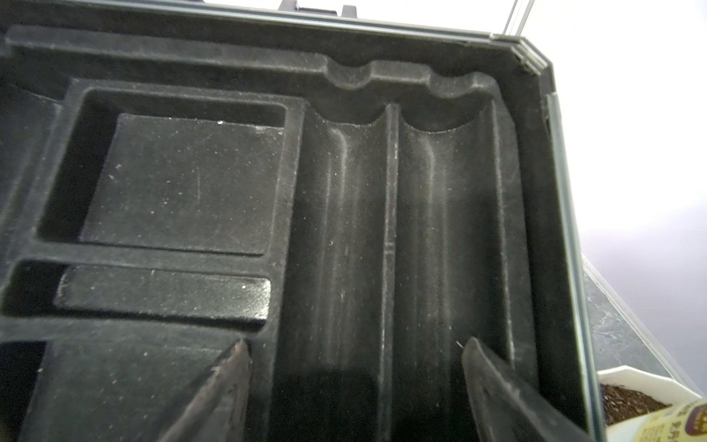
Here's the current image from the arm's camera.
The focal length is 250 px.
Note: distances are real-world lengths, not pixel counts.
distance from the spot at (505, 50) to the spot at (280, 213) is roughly 11 cm
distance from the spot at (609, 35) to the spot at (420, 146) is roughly 36 cm
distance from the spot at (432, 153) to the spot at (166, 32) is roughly 12 cm
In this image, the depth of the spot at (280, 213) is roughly 10 cm.
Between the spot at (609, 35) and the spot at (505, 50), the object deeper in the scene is the spot at (609, 35).
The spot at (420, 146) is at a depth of 12 cm.
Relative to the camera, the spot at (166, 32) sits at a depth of 10 cm.
